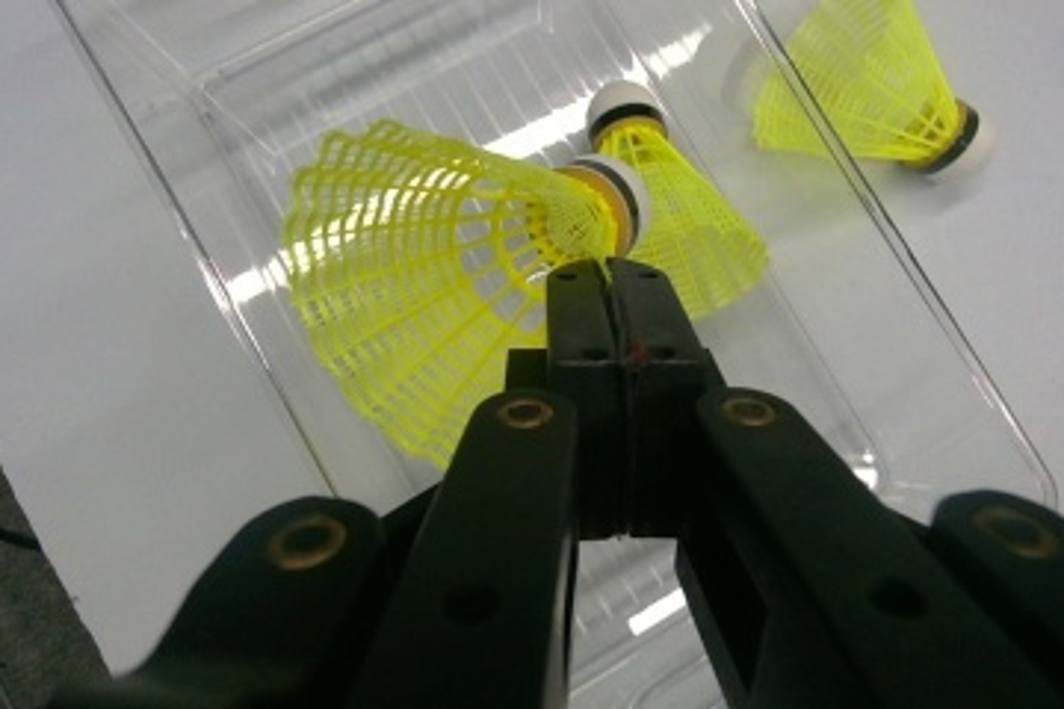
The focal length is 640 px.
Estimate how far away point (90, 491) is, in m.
0.21
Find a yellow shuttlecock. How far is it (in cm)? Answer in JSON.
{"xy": [704, 258], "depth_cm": 20.4}
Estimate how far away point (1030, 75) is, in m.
0.25
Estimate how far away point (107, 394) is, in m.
0.22
